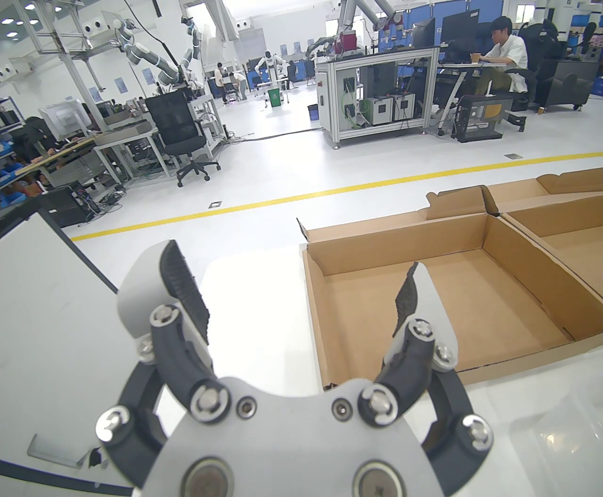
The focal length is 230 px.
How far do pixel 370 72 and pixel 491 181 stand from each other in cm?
196.9

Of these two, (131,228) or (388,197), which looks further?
(131,228)

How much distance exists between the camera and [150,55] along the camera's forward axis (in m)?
2.487

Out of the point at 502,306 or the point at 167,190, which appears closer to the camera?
the point at 502,306

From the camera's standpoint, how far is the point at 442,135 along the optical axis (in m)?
2.678

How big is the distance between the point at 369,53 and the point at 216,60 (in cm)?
432.2

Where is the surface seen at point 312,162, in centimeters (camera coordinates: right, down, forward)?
(22.6, -106.1, 266.4)

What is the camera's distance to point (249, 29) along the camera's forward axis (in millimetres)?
4932

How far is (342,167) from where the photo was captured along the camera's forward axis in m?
2.428

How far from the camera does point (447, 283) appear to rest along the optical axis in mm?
346

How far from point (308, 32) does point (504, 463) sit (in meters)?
6.658

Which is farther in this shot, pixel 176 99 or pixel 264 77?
pixel 264 77

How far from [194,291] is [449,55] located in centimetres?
356.6

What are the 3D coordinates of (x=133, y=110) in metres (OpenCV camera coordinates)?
(-2.407, -2.123, 3.210)

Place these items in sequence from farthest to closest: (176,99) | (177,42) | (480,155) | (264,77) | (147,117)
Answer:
(264,77), (177,42), (147,117), (176,99), (480,155)

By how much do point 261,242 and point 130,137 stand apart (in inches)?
104.78

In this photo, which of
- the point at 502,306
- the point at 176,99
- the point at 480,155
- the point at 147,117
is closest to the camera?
the point at 502,306

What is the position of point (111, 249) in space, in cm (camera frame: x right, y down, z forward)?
(-166.3, -2.1, 198.9)

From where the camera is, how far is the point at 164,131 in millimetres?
2708

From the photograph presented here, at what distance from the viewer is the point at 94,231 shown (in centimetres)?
235.4

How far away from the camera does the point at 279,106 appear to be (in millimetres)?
5285

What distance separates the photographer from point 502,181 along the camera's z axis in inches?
69.39

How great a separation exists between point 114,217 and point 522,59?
4966mm
